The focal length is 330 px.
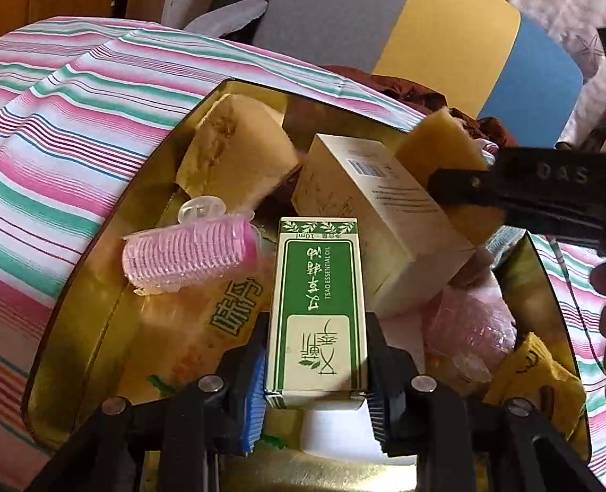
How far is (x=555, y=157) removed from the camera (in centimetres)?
8.5

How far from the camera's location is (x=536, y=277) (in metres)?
0.202

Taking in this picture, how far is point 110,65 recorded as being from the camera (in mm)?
287

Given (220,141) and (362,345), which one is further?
(220,141)

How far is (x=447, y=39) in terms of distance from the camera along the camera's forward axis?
29.76 inches

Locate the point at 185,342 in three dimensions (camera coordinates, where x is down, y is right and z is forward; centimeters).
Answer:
(4.1, -4.9, 12.6)

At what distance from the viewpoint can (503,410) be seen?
61 millimetres

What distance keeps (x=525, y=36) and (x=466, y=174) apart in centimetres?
106.4

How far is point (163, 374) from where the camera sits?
0.117 m

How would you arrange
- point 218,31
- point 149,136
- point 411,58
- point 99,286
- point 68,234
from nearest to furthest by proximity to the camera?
point 99,286, point 68,234, point 149,136, point 218,31, point 411,58

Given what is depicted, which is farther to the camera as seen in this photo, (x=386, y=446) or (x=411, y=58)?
(x=411, y=58)

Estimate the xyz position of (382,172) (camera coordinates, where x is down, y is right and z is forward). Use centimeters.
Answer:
(-3.8, 4.1, 16.3)

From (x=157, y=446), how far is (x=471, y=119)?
3.373 ft

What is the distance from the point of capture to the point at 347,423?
0.118 metres

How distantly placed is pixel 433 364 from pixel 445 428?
0.108 metres

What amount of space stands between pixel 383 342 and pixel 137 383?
0.330 ft

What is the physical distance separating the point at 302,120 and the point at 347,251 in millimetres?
177

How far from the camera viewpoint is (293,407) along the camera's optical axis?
0.095 metres

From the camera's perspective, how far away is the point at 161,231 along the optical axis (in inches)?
5.45

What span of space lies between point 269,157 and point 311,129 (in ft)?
0.381

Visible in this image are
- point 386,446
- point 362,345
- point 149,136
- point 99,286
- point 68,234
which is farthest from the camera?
point 149,136

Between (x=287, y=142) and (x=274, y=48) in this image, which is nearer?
(x=287, y=142)

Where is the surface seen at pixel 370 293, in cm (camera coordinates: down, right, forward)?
(2.1, 3.0, 14.0)
